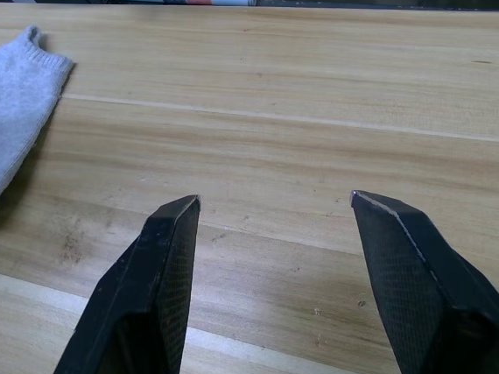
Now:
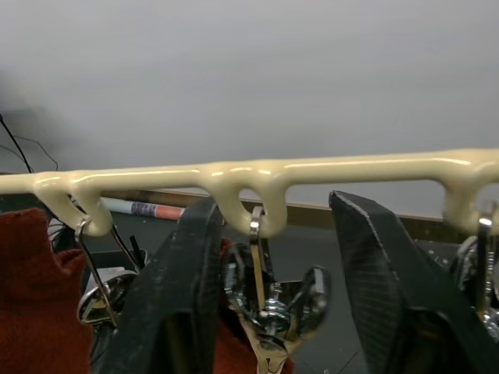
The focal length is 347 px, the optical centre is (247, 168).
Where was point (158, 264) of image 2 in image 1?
on the gripper
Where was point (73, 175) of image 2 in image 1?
out of view
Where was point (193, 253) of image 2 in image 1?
on the gripper
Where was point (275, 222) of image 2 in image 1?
moved
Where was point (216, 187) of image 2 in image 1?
moved
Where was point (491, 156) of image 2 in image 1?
out of view
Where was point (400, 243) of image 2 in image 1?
on the gripper
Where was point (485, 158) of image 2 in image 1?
out of view
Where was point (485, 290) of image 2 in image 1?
on the gripper
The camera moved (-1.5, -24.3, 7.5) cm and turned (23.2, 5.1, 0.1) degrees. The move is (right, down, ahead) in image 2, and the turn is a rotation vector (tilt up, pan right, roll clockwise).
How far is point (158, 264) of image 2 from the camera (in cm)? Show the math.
In image 1: it moves with the camera, so can't triangulate
Estimated depth ≈ 6.8 cm
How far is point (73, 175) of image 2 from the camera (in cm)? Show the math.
In image 1: out of view, so can't triangulate
Estimated depth ≈ 11.1 cm
